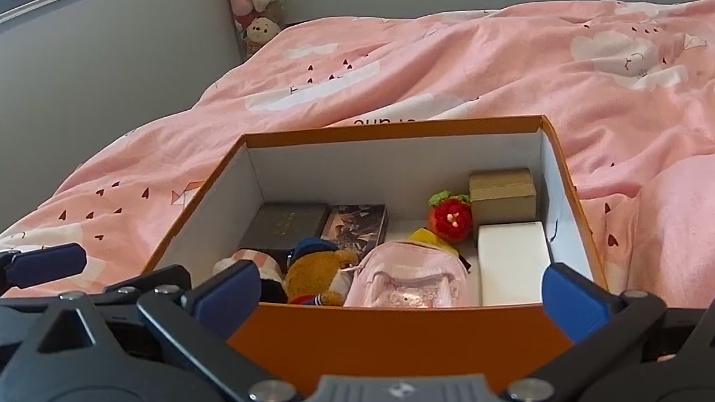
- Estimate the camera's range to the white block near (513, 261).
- approx. 35.0 centimetres
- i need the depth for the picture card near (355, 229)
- approx. 41.9 centimetres
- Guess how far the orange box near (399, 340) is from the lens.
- approx. 22.7 centimetres
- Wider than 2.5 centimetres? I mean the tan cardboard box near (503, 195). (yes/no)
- yes
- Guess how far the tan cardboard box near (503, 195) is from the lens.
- approx. 38.0 centimetres
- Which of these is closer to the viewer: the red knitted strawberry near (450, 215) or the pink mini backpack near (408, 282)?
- the pink mini backpack
